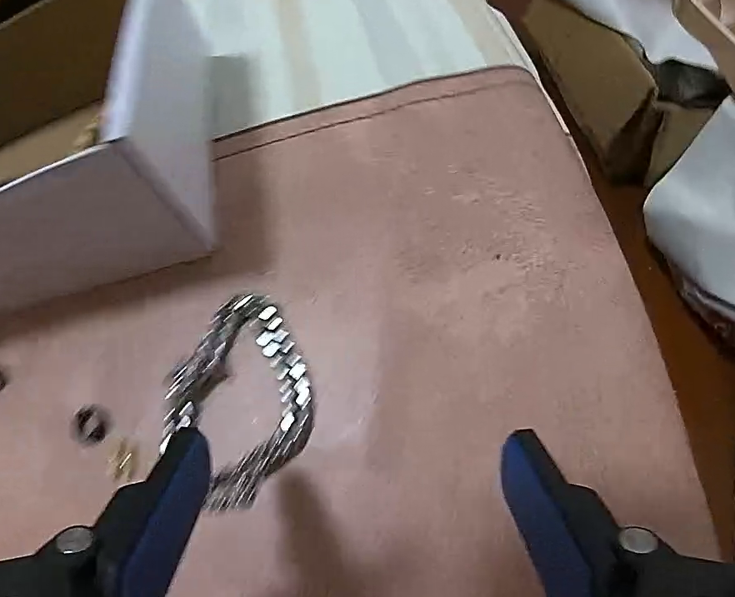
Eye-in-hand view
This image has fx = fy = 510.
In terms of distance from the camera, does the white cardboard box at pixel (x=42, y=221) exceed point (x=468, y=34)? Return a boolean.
false
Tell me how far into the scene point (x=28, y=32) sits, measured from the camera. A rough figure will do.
0.18 m
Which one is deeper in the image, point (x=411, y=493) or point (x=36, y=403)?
point (x=36, y=403)
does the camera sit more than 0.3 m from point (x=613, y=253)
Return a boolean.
false
